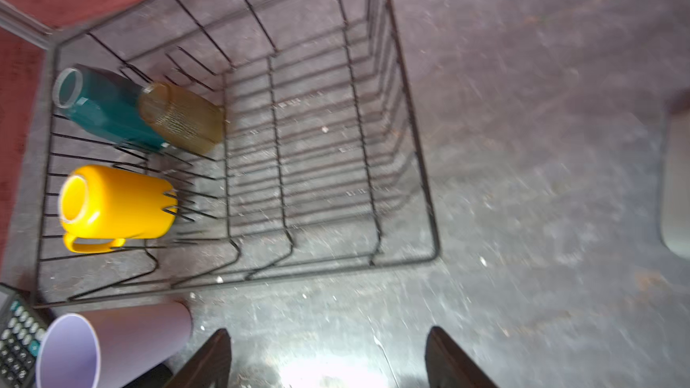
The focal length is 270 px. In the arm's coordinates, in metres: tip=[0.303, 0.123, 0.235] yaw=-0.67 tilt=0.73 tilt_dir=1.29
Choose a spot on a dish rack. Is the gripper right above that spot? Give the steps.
Dish rack: at (306, 199)
Where the gripper would land: (389, 282)
Offset right in the image ≈ -0.101 m
Offset up in the image ≈ 0.095 m
Image right, in the arm's axes = (cos(yaw), sin(yaw)) = (cos(-0.67), sin(-0.67)) = (0.784, -0.621)
Image up, in the arm's axes = (-sin(yaw), cos(yaw)) = (0.621, 0.784)
Move = offset right * image right + offset up * image up = -0.101 * (0.784, -0.621) + 0.095 * (0.621, 0.784) = (-0.020, 0.137) m
Target = tip + move = (0.303, 0.123) + (-0.020, 0.137) = (0.283, 0.260) m
Distance to move = sqrt((-0.020)^2 + 0.137^2) = 0.138 m
Lined up (within 0.02 m)? 0.138 >= 0.02, so no
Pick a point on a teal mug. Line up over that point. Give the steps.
Teal mug: at (94, 96)
Where the gripper would land: (389, 282)
Offset right in the image ≈ -0.311 m
Offset up in the image ≈ 0.194 m
Image right, in the arm's axes = (cos(yaw), sin(yaw)) = (cos(-0.67), sin(-0.67)) = (0.784, -0.621)
Image up, in the arm's axes = (-sin(yaw), cos(yaw)) = (0.621, 0.784)
Move = offset right * image right + offset up * image up = -0.311 * (0.784, -0.621) + 0.194 * (0.621, 0.784) = (-0.123, 0.345) m
Target = tip + move = (0.303, 0.123) + (-0.123, 0.345) = (0.180, 0.468) m
Distance to move = sqrt((-0.123)^2 + 0.345^2) = 0.366 m
Lined up to begin with (within 0.02 m)? 0.366 >= 0.02, so no
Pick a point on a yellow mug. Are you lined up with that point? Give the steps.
Yellow mug: at (113, 202)
Where the gripper would land: (389, 282)
Offset right in the image ≈ -0.287 m
Offset up in the image ≈ 0.080 m
Image right, in the arm's axes = (cos(yaw), sin(yaw)) = (cos(-0.67), sin(-0.67)) = (0.784, -0.621)
Image up, in the arm's axes = (-sin(yaw), cos(yaw)) = (0.621, 0.784)
Move = offset right * image right + offset up * image up = -0.287 * (0.784, -0.621) + 0.080 * (0.621, 0.784) = (-0.175, 0.241) m
Target = tip + move = (0.303, 0.123) + (-0.175, 0.241) = (0.128, 0.364) m
Distance to move = sqrt((-0.175)^2 + 0.241^2) = 0.298 m
Lined up (within 0.02 m)? 0.298 >= 0.02, so no
